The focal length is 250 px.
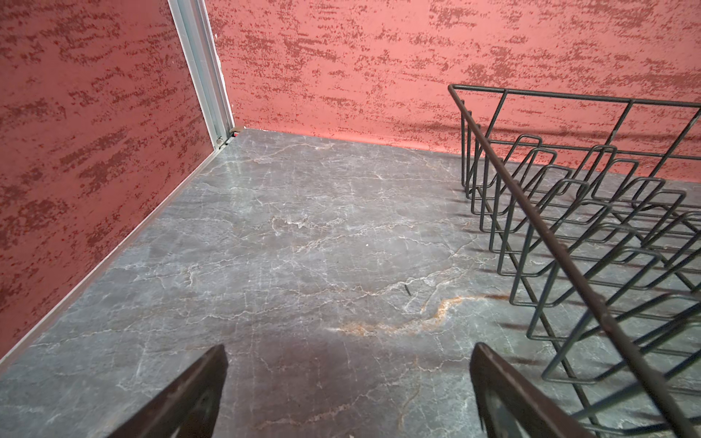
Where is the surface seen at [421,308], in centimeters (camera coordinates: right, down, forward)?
(6.4, 7.3, 21.4)

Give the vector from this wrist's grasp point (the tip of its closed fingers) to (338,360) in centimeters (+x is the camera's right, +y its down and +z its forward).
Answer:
(-0.6, 4.7, 8.7)

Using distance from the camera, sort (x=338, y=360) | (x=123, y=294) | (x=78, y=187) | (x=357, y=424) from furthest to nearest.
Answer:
1. (x=78, y=187)
2. (x=123, y=294)
3. (x=338, y=360)
4. (x=357, y=424)

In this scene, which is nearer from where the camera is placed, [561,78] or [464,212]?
[464,212]

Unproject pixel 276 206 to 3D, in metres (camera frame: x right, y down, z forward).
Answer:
(-0.086, -0.013, 0.296)

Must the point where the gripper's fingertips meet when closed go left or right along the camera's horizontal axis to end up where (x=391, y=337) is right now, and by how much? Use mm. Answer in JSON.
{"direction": "right", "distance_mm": 35}

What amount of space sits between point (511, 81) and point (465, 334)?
1.146ft

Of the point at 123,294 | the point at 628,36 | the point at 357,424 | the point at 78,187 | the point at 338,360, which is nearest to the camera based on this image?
the point at 357,424

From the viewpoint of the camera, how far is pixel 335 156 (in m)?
0.383

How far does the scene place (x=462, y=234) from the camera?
10.95 inches

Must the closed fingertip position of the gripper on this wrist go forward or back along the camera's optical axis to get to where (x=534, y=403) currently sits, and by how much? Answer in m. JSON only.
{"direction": "back", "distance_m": 0.029}

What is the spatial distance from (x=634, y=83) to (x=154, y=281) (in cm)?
62.3

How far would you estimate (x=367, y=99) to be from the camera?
0.404 m

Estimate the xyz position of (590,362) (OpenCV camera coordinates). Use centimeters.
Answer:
(18.6, 10.3, 18.7)

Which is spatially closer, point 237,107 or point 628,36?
point 628,36

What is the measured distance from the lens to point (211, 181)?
32.2 centimetres

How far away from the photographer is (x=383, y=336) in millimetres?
195

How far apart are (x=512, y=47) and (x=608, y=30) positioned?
0.107 meters

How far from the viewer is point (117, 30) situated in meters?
0.272

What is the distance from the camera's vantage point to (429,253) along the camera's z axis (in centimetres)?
25.6

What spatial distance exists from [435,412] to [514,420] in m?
0.110

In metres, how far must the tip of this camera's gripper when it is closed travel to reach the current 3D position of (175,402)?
0.054

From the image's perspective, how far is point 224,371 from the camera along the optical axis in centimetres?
9.5

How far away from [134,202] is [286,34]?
303 mm

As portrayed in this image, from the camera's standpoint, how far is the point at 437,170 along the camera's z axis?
0.369 metres

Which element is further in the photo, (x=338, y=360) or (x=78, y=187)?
(x=78, y=187)
